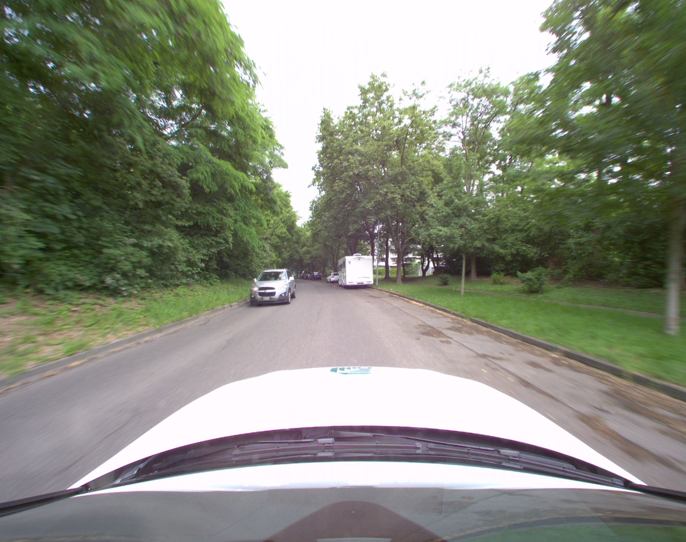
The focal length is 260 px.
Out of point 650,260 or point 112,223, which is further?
point 650,260

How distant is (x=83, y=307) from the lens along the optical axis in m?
6.50

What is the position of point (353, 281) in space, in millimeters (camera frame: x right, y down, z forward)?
(497, 985, 21312)

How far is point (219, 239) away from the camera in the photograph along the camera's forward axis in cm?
1316

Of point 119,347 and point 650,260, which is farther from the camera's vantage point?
point 650,260

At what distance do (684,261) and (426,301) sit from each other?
10.3 metres

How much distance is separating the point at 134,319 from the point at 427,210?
12.5m

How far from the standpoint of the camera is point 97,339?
5268 millimetres

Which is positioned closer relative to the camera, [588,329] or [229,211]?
[588,329]

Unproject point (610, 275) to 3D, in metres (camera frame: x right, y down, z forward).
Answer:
(15.91, 0.34, 15.52)

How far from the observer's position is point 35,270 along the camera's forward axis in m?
6.21

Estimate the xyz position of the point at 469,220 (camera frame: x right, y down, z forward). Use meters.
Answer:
(5.67, -2.24, 11.92)

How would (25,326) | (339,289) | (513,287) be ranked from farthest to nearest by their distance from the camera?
(339,289) → (513,287) → (25,326)

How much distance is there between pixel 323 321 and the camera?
26.0 feet

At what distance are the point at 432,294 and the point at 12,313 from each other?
549 inches

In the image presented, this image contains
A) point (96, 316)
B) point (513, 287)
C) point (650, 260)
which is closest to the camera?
point (96, 316)

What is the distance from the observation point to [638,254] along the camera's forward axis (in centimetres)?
1183

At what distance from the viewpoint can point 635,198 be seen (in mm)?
5228

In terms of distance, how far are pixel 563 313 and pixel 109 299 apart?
12471mm

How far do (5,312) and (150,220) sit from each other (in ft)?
15.9

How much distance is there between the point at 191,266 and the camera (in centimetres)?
1177

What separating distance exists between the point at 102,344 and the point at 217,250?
27.9ft

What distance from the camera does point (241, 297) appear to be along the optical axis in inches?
517
